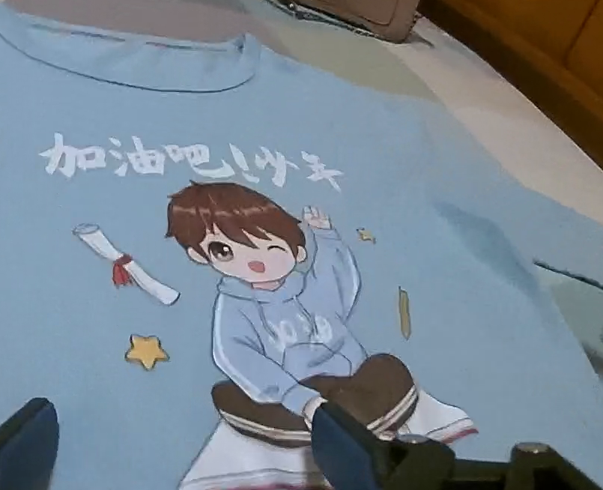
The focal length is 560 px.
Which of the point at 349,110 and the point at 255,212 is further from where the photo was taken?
the point at 349,110

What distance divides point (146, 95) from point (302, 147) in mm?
96

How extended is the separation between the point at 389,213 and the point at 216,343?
0.505ft

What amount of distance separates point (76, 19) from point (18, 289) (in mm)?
268

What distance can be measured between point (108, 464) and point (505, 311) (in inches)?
8.89

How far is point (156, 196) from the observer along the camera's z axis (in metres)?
0.237

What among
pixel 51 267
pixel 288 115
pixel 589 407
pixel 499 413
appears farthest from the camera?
pixel 288 115

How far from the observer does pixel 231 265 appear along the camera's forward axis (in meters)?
0.223

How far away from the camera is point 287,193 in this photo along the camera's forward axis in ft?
0.924

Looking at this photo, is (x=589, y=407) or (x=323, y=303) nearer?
(x=323, y=303)

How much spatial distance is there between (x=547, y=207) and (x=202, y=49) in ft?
1.008

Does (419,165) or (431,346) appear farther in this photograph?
(419,165)

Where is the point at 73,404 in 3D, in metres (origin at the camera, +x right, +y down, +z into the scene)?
(-0.066, 0.047, 0.148)

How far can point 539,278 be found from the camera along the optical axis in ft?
1.117

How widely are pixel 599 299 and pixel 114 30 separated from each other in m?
0.399

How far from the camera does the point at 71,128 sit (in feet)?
0.823

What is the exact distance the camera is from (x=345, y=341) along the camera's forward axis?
21.8 centimetres

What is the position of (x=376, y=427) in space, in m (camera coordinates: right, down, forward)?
(0.029, 0.064, 0.192)

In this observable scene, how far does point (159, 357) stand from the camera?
175 mm

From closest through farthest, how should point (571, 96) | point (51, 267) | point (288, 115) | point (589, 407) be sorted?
1. point (51, 267)
2. point (589, 407)
3. point (288, 115)
4. point (571, 96)

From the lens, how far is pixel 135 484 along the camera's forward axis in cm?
13.9

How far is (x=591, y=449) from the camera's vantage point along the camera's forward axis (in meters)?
0.238

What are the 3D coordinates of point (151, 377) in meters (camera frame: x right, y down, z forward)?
(-0.047, 0.042, 0.168)
